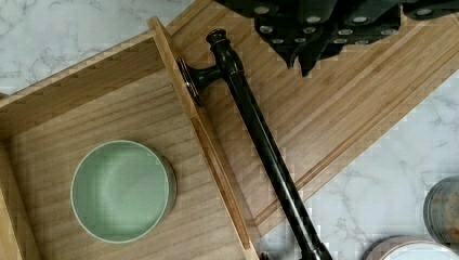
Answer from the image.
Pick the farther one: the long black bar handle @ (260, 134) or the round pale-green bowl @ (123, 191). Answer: I'd go with the round pale-green bowl.
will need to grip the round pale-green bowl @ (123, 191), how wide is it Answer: Something like 0.118m.
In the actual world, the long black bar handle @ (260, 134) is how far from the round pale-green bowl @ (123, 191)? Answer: My estimate is 0.186m.
